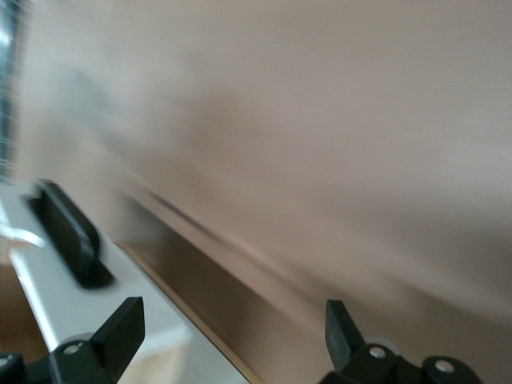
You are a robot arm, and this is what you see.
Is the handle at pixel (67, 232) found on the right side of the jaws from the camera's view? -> no
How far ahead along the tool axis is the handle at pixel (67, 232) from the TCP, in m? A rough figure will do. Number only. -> 0.10
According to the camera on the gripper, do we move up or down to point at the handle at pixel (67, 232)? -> up
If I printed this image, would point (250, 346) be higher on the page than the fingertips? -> no
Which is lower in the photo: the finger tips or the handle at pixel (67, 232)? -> the finger tips
